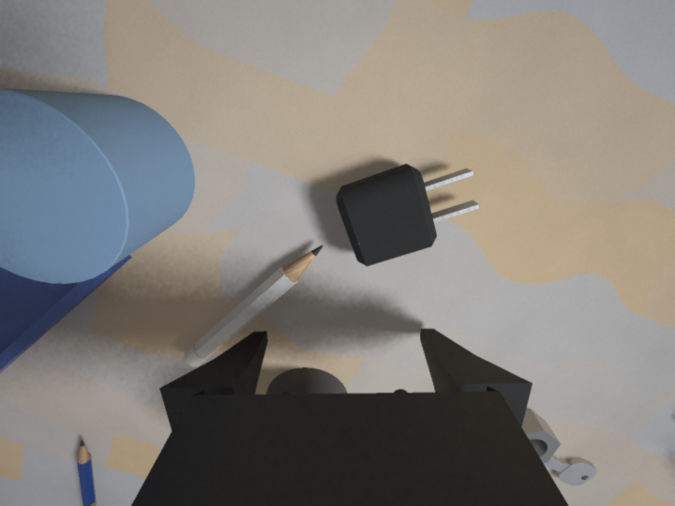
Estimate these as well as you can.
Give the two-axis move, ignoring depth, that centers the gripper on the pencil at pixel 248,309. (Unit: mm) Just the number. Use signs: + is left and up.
(42, 17)
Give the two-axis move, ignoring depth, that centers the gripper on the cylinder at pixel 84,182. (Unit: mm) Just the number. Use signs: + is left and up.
(68, 78)
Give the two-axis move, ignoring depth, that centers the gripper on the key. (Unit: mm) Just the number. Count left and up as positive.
(-135, -96)
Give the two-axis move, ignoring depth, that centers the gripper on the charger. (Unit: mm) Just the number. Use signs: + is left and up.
(-17, 63)
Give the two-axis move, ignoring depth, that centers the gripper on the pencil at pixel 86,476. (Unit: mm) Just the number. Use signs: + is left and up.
(154, -104)
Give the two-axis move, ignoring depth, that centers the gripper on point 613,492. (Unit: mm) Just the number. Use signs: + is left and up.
(-171, -123)
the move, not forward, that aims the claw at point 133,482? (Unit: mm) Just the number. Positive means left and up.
(132, -119)
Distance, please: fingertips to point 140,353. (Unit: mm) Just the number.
104
